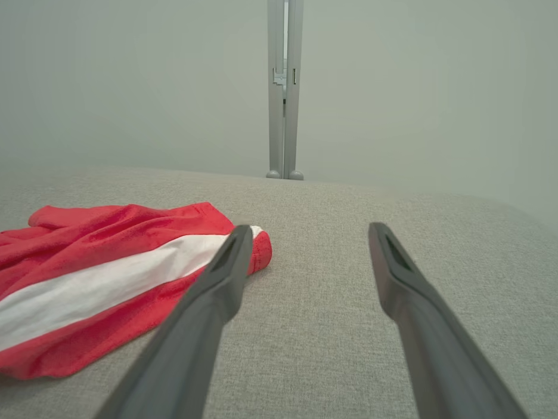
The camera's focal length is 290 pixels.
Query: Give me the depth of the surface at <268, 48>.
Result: Its depth is about 26.3 inches.
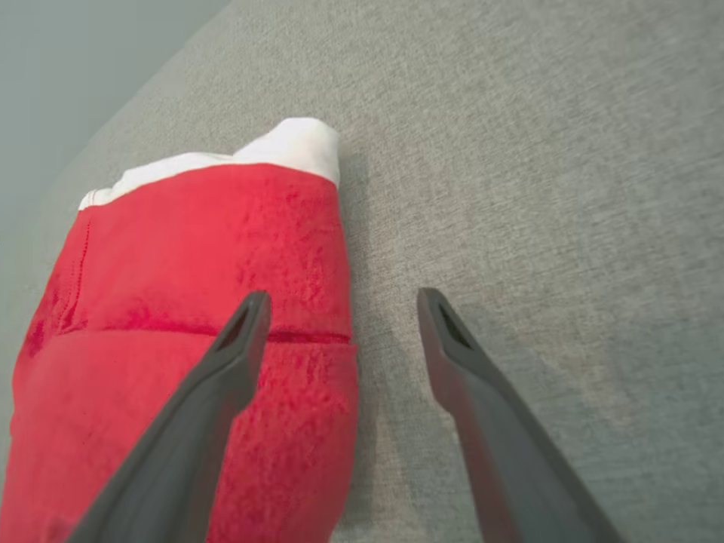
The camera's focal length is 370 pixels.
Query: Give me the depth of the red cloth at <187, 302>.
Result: Its depth is about 5.6 inches.
